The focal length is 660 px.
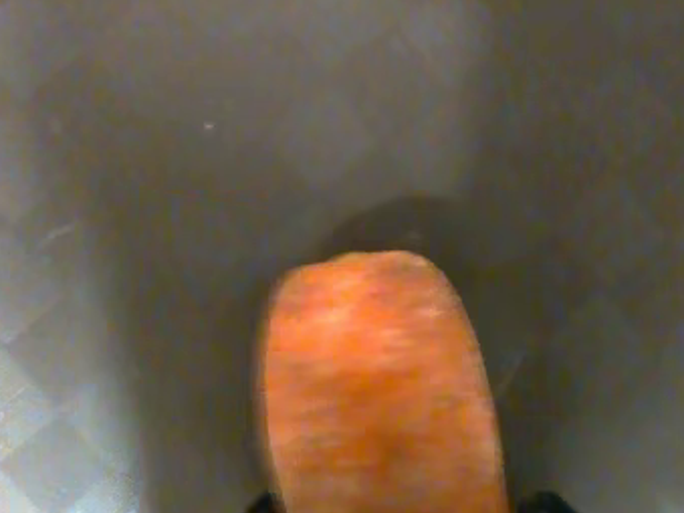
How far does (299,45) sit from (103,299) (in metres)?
0.048

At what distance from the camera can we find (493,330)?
9.8cm

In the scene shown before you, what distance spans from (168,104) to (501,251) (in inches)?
2.14

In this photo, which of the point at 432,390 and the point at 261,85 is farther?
the point at 261,85

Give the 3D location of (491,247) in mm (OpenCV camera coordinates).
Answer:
(23, -1, 98)

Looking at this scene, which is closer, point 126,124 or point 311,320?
point 311,320

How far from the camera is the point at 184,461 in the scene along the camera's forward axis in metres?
0.101

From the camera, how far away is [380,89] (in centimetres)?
10.0

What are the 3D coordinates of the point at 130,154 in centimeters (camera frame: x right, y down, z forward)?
(-3.1, -1.5, 10.2)

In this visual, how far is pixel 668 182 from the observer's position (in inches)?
3.82

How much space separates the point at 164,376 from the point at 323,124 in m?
0.045

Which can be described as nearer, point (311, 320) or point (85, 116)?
point (311, 320)

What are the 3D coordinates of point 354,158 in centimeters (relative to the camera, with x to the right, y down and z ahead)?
(0.2, -1.5, 10.0)

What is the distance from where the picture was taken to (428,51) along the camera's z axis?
99mm

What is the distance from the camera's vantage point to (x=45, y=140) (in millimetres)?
102

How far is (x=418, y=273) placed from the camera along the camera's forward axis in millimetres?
82

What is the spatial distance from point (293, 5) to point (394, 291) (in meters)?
0.048

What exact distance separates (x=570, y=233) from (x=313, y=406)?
4.8cm

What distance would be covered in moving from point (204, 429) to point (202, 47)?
0.057m

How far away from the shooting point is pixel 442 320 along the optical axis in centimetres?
8.0

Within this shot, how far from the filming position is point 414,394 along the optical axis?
0.076 m
